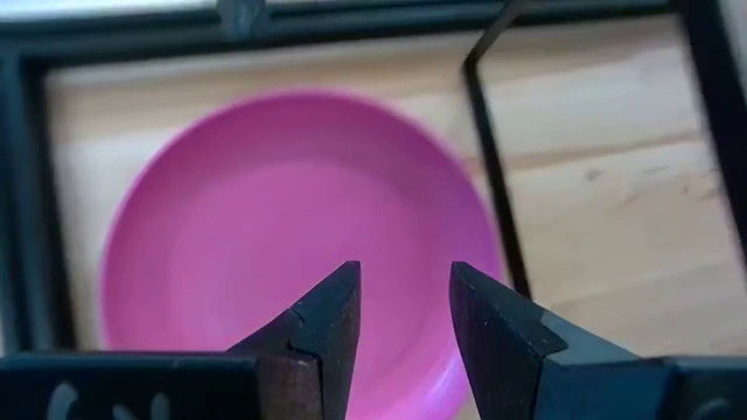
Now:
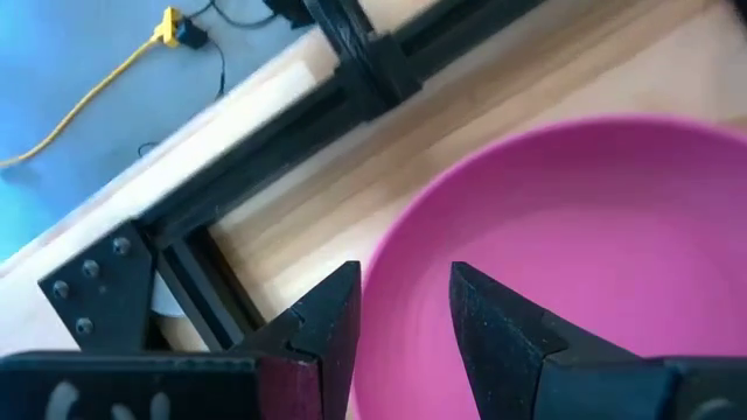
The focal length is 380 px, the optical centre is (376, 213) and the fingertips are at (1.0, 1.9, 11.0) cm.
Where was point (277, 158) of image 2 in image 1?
[142, 43]
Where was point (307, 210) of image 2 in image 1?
[153, 98]
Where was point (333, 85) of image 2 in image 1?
[212, 12]
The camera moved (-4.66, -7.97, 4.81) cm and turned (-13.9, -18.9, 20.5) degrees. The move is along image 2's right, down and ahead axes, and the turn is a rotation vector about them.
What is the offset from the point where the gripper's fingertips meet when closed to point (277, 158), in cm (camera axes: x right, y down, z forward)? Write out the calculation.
In image 1: (142, 43)
Lens distortion: small
Without the rotation = (142, 43) rotated by (13.9, 18.9, -20.5) degrees = (217, 30)
Disparity in y = 30 - 158 = -128 px
Pixels from centre = 30 - 213 = -183 px
Depth = (focal length * move down - pixels from centre * move ahead) / disparity = (380 * (-7.97) - (-183) * 4.81) / (-128) = (-3028.6 - (-880.23)) / (-128) = -2148.37 / (-128) = 16.8 cm
Right of the camera = (x - centre x) * depth / focal length = (277 - 376) * 16.8 / 380 = -4.4 cm
Down from the camera = (y - centre y) * depth / focal length = (158 - 213) * 16.8 / 380 = -2.4 cm
Offset = (right, down, depth) - fingertips = (-4.4, -2.4, 16.8) - (1.0, 1.9, 11.0) = (-5.4, -4.3, 5.8) cm
Between the fingers? no
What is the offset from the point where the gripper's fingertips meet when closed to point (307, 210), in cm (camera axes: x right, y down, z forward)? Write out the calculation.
In image 1: (153, 98)
Lens distortion: small
Without the rotation = (153, 98) rotated by (13.9, 18.9, -20.5) degrees = (248, 76)
Disparity in y = 76 - 210 = -134 px
Pixels from centre = 76 - 213 = -137 px
Depth = (focal length * move down - pixels from centre * move ahead) / disparity = (380 * (-7.97) - (-137) * 4.81) / (-134) = (-3028.6 - (-658.97)) / (-134) = -2369.63 / (-134) = 17.7 cm
Right of the camera = (x - centre x) * depth / focal length = (307 - 376) * 17.7 / 380 = -3.2 cm
Down from the camera = (y - centre y) * depth / focal length = (210 - 213) * 17.7 / 380 = -0.1 cm
Offset = (right, down, depth) - fingertips = (-3.2, -0.1, 17.7) - (1.0, 1.9, 11.0) = (-4.2, -2.0, 6.7) cm
Between the fingers? no
